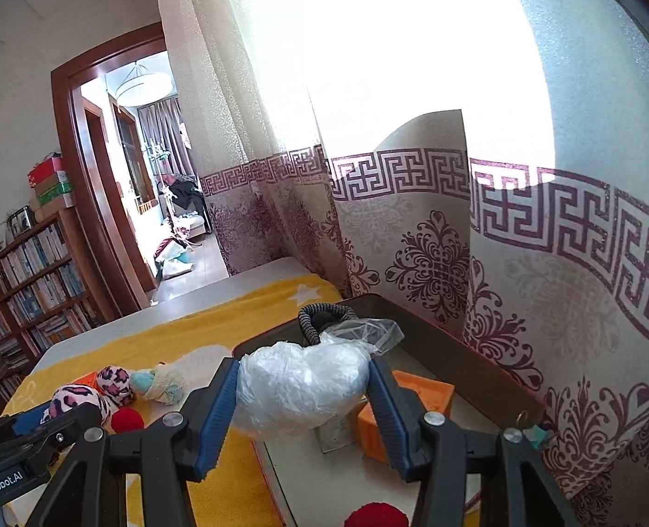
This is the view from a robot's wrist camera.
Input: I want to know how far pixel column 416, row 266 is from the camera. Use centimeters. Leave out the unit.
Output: 33.8
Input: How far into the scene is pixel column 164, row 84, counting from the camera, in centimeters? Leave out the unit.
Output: 211.7
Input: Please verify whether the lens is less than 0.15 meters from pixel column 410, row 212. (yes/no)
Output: no
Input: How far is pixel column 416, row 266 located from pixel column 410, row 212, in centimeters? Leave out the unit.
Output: 6.8
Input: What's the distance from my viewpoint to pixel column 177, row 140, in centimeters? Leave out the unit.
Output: 382.7
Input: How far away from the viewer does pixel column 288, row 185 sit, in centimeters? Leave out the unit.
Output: 49.5
